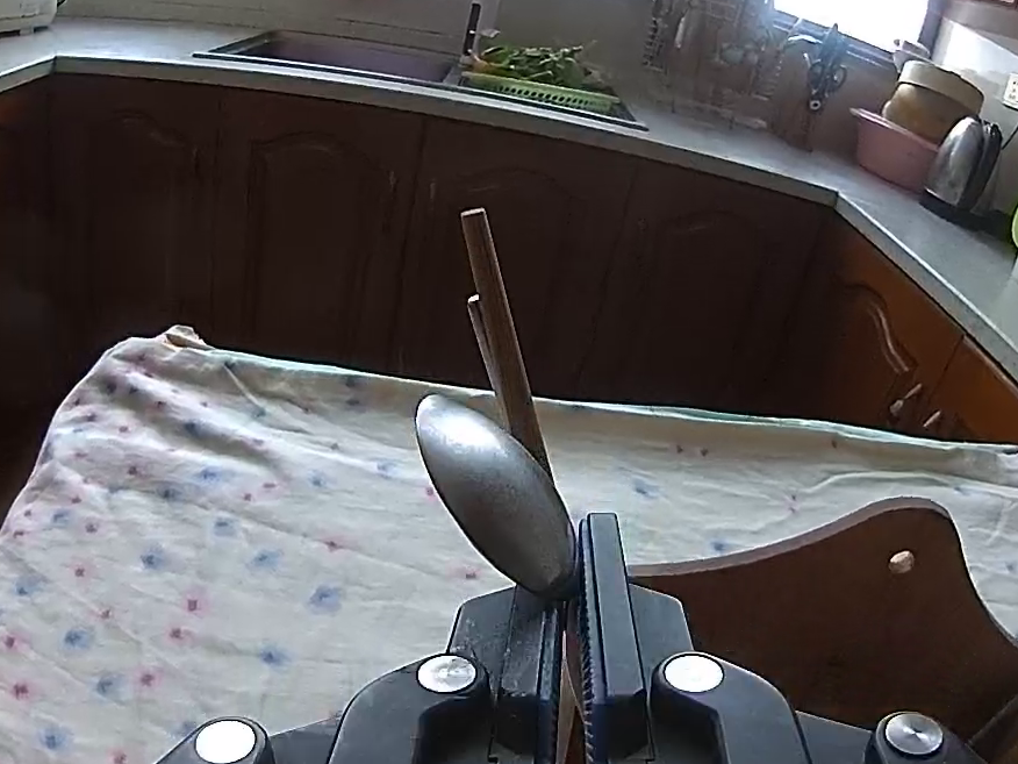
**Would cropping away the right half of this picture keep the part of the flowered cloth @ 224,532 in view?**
yes

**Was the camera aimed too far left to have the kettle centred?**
yes

